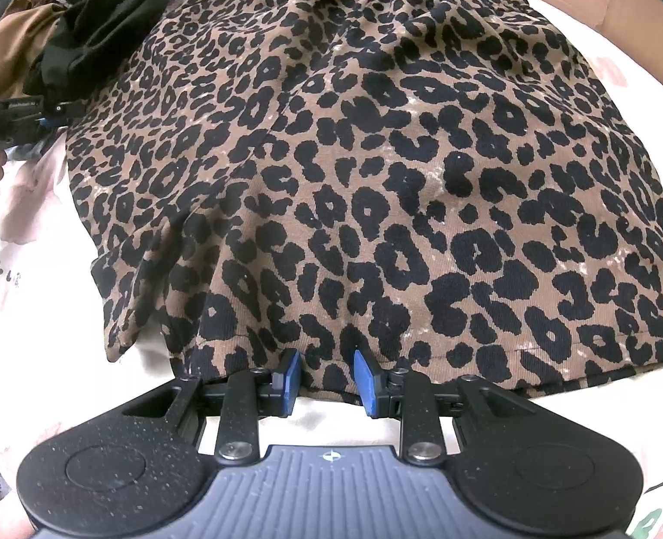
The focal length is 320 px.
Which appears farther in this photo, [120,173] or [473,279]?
[120,173]

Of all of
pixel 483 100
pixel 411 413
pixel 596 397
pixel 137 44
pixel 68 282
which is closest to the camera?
pixel 411 413

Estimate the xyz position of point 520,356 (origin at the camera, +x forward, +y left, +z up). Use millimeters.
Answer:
(136, -94, -43)

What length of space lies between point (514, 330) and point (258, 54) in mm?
263

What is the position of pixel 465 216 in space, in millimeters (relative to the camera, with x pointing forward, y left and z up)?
(161, -72, 29)

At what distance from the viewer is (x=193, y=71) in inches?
8.85

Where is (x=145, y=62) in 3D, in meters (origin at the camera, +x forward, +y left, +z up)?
(0.237, 0.191, 0.216)

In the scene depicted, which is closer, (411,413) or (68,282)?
(411,413)

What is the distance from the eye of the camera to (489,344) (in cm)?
14.1

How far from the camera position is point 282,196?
0.173 m

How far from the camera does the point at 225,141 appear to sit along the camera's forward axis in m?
0.197

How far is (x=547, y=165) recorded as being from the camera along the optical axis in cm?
15.3

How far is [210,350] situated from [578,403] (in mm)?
196

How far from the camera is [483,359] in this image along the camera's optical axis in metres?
0.139

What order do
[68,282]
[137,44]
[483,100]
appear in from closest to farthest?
[483,100] < [68,282] < [137,44]

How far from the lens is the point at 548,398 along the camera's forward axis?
132 millimetres

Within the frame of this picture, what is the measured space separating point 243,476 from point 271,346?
4.17 inches

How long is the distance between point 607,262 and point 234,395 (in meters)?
0.201

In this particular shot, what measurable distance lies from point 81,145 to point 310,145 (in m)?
0.254

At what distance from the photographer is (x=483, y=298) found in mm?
148

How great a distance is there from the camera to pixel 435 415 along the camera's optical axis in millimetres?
68

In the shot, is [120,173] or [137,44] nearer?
[120,173]

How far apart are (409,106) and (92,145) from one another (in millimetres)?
289
